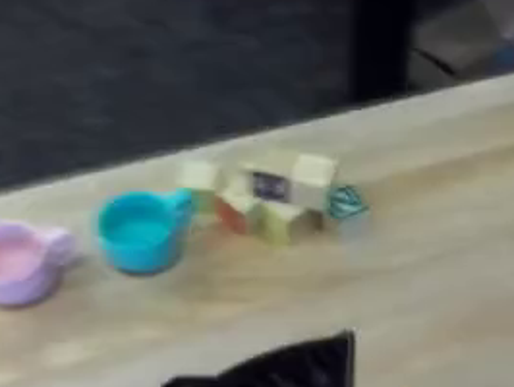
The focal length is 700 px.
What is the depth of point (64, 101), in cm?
193.6
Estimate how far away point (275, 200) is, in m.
0.55
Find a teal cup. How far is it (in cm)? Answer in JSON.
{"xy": [143, 219], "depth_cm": 53.6}
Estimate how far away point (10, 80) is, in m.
1.98
